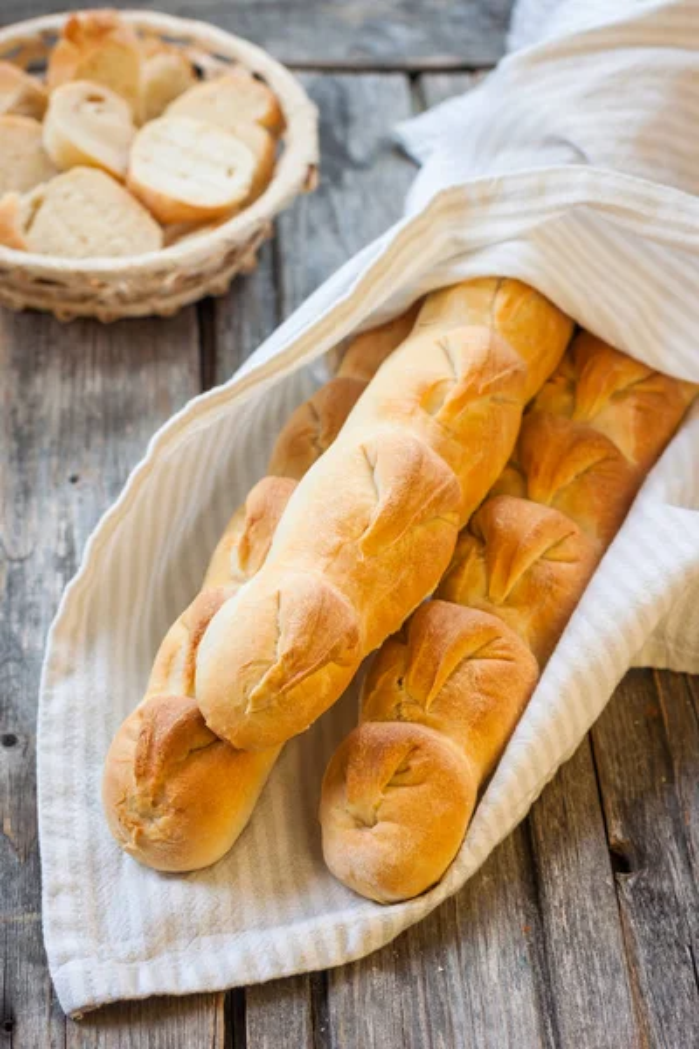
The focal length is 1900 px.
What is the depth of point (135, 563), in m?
0.90
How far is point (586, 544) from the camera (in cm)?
87.4
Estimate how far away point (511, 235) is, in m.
0.93
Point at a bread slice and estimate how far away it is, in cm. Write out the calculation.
Pixel: (189, 170)
Opposite edges: (131, 159), (252, 180)
Size in the image = √((252 − 131)² + (180 − 159)²) = 123 px
True size ≈ 6.8 cm
Distance = focal length × true size ÷ size in the image = 1900 × 6.8 ÷ 123 = 105.0 cm
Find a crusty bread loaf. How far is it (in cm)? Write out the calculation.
Pixel: (493, 623)
Opposite edges: (352, 885), (629, 361)
Size in the image = √((629 − 352)² + (885 − 361)²) = 593 px
True size ≈ 25.8 cm
Distance = focal length × true size ÷ size in the image = 1900 × 25.8 ÷ 593 = 82.7 cm
